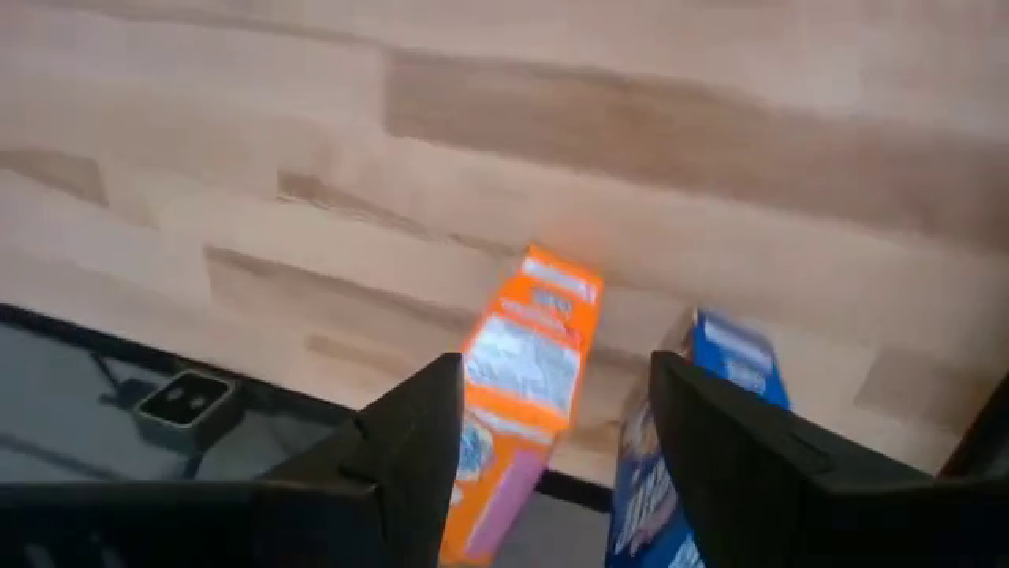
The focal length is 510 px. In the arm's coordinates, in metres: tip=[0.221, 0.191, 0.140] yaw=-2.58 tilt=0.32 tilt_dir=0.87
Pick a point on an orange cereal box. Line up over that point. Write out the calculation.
Orange cereal box: pixel (521, 393)
Going straight down, the gripper lands at: (634, 190)
Offset right in the image ≈ -0.020 m
Offset up in the image ≈ -0.036 m
Image right, in the arm's axes = (cos(yaw), sin(yaw)) = (cos(-2.58), sin(-2.58)) = (-0.846, -0.533)
Image up, in the arm's axes = (-sin(yaw), cos(yaw)) = (0.533, -0.846)
Move = offset right × image right + offset up × image up = -0.020 × (-0.846, -0.533) + (-0.036) × (0.533, -0.846) = (-0.002, 0.041) m
Goal = tip + move = (0.221, 0.191) + (-0.002, 0.041) = (0.219, 0.232) m
Length of the move = √((-0.002)² + 0.041²) = 0.041 m
Lined up already (within 0.02 m)? 0.041 ≥ 0.02, so no
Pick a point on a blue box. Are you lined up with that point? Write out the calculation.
Blue box: pixel (737, 360)
Going straight down, the gripper lands at: (634, 190)
Offset right in the image ≈ 0.053 m
Offset up in the image ≈ -0.062 m
Image right, in the arm's axes = (cos(yaw), sin(yaw)) = (cos(-2.58), sin(-2.58)) = (-0.846, -0.533)
Image up, in the arm's axes = (-sin(yaw), cos(yaw)) = (0.533, -0.846)
Move = offset right × image right + offset up × image up = 0.053 × (-0.846, -0.533) + (-0.062) × (0.533, -0.846) = (-0.078, 0.024) m
Goal = tip + move = (0.221, 0.191) + (-0.078, 0.024) = (0.143, 0.215) m
Length of the move = √((-0.078)² + 0.024²) = 0.082 m
Lined up (within 0.02 m)? 0.082 ≥ 0.02, so no
